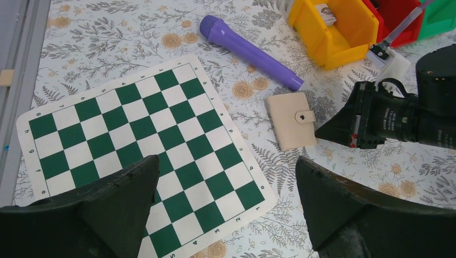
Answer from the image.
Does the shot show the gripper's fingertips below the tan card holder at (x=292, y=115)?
Yes.

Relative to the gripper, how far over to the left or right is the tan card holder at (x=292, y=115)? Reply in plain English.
117 mm right to line up with the tan card holder at (x=292, y=115).

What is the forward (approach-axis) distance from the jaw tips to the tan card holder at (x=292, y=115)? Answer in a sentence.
It's 213 mm.

